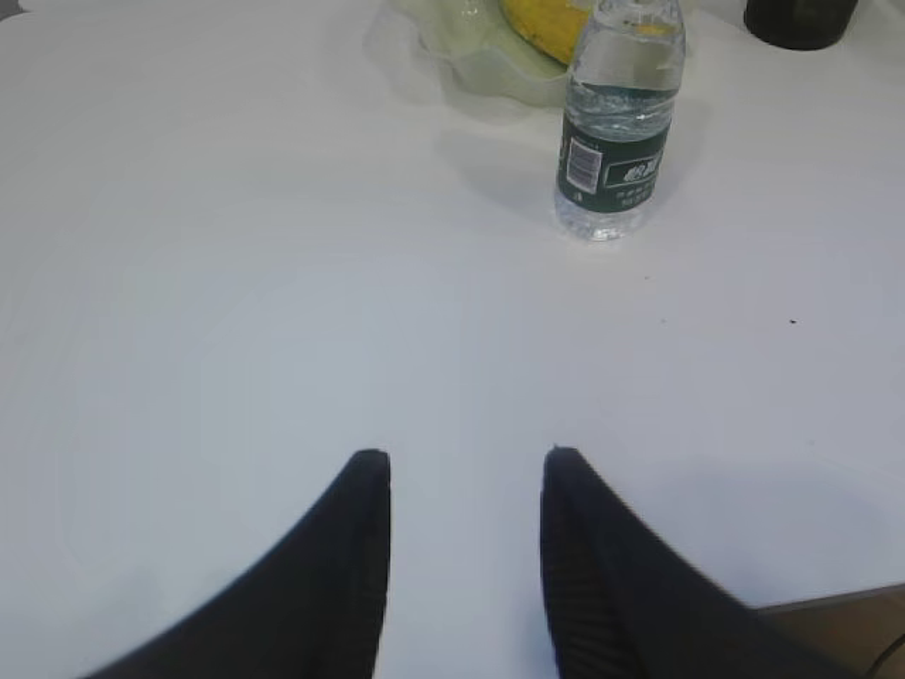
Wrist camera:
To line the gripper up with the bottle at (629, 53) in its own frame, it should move 0.083 m to the right and 0.071 m up.
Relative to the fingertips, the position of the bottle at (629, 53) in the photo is higher.
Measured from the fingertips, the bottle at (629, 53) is 0.286 m away.
